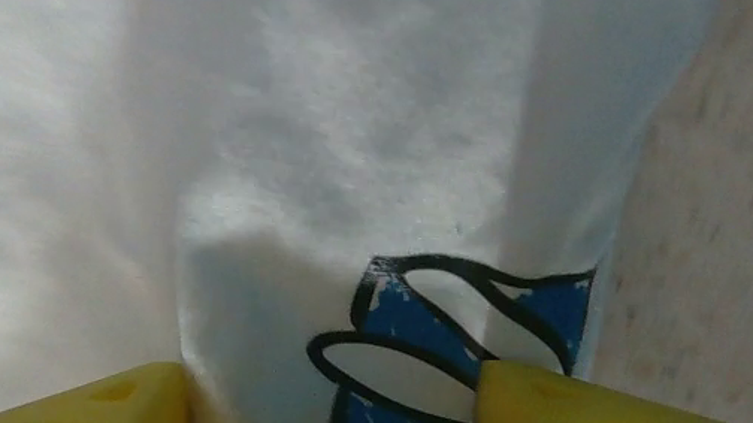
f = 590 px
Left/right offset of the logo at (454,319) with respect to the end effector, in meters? right: 0.020
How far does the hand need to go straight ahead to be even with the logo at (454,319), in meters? 0.008
